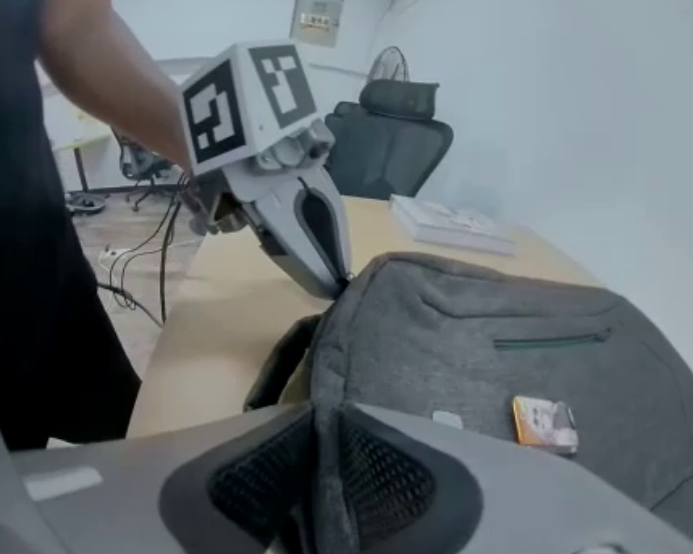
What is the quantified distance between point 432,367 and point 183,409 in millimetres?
174

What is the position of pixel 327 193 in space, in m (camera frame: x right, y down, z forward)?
(-0.017, -0.074, 0.209)

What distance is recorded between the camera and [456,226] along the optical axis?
17.82 inches

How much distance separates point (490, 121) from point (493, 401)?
4.030ft

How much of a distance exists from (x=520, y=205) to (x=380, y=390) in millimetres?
999

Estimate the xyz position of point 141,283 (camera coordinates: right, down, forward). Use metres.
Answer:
(-1.288, 0.030, 1.239)

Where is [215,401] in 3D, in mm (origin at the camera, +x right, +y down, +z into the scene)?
(-89, 85, 141)

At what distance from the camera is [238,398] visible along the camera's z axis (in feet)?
0.482

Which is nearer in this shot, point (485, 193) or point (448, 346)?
point (448, 346)

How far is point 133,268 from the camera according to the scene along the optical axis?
1.329 meters

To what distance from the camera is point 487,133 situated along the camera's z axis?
950 mm

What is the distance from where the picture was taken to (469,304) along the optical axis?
0.693ft

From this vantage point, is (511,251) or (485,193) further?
(485,193)

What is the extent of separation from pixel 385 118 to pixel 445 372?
3.275 ft

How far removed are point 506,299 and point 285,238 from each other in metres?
0.216

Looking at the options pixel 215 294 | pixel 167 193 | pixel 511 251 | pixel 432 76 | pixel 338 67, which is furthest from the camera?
pixel 167 193

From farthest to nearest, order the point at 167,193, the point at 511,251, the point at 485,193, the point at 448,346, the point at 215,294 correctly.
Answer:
the point at 167,193 → the point at 485,193 → the point at 511,251 → the point at 215,294 → the point at 448,346

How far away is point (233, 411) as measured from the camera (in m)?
0.139

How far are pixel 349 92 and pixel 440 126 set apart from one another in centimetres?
190.6

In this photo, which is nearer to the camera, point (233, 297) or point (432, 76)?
point (233, 297)

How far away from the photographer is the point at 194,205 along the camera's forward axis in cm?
16.9

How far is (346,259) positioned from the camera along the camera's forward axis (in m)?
0.213

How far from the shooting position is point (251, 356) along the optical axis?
0.178 m
